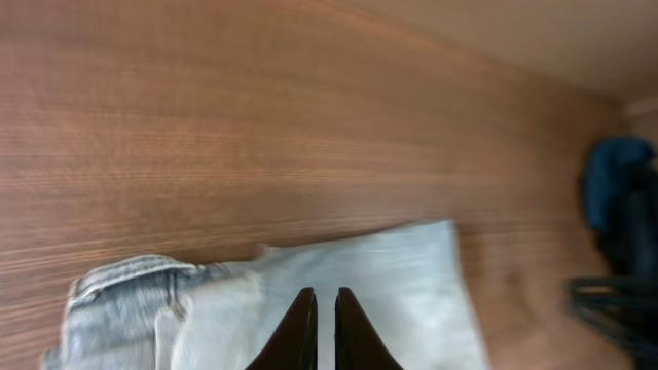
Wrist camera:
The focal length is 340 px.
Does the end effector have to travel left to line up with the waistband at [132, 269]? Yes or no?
yes

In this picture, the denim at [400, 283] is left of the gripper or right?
right

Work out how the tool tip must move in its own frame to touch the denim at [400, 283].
right: 58 millimetres; down: 119 millimetres; forward: 139 millimetres

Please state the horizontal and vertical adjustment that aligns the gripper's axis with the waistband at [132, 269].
left: 106 millimetres; down: 47 millimetres

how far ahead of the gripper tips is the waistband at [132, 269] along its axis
70 millimetres

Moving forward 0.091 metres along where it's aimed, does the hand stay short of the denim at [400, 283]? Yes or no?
yes

